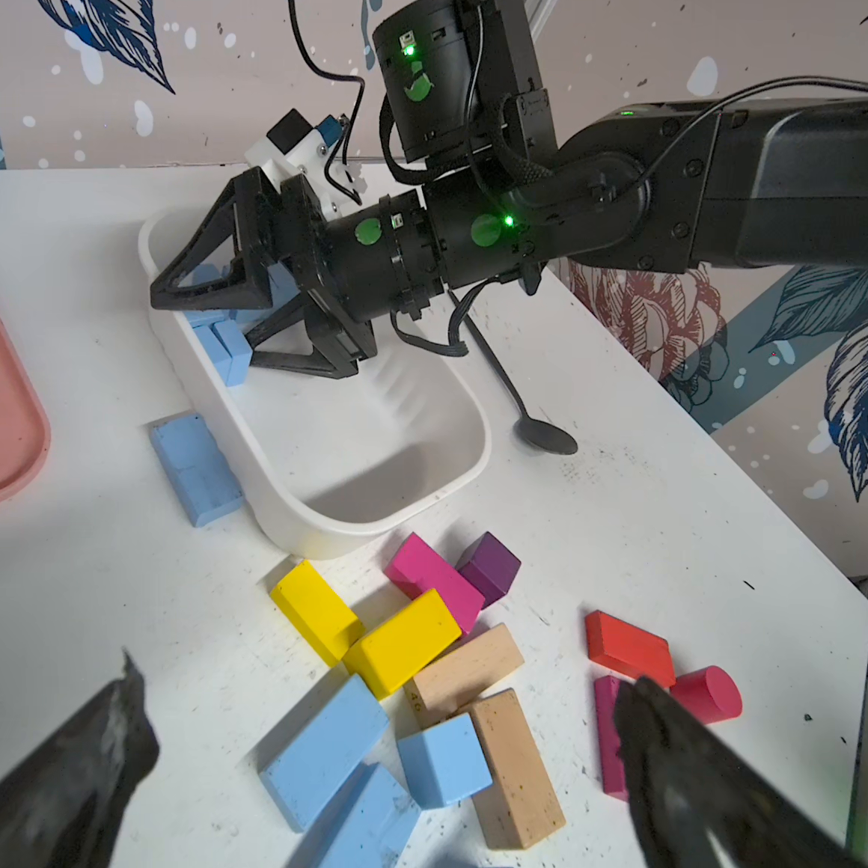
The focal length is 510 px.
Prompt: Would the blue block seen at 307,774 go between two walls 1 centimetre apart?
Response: no

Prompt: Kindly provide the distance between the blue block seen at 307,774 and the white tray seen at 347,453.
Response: approximately 18.1 centimetres

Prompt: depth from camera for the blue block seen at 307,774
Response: approximately 22.8 centimetres

